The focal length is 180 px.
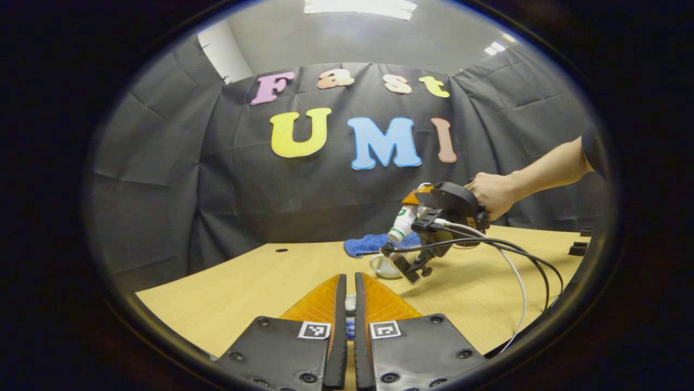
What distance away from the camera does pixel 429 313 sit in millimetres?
203

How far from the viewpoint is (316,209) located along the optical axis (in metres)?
0.818

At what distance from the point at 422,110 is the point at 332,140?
599 millimetres

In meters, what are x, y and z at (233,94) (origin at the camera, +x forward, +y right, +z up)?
(0.755, -0.779, 0.783)

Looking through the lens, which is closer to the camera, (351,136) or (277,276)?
(277,276)

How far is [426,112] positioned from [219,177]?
1.258m

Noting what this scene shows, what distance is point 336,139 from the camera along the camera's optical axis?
0.822 metres

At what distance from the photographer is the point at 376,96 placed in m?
0.861

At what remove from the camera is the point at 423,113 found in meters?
0.869

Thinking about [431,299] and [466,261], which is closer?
[431,299]

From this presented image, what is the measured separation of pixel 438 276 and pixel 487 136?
113.4cm

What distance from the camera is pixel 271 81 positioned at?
2.680ft

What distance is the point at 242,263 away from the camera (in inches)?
19.67

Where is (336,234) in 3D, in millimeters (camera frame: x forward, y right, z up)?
(844, -69, -201)

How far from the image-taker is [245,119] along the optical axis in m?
0.770

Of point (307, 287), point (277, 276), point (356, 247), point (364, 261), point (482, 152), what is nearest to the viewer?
point (307, 287)

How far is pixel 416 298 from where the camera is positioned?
262mm

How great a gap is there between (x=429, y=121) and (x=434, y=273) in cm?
92.4

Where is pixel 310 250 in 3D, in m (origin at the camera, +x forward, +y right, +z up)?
(0.708, -0.169, -0.249)

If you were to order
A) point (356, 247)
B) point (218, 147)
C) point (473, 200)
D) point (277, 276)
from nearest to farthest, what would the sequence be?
point (473, 200)
point (277, 276)
point (356, 247)
point (218, 147)

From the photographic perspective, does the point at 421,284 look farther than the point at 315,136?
No

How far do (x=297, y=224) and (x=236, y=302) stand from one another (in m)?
0.595

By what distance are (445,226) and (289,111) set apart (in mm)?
962
